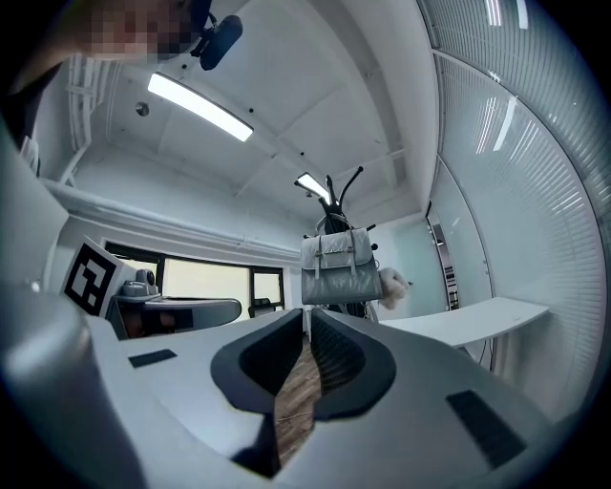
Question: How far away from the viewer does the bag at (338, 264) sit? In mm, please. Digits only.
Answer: 347

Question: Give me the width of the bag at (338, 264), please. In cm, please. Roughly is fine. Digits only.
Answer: 19

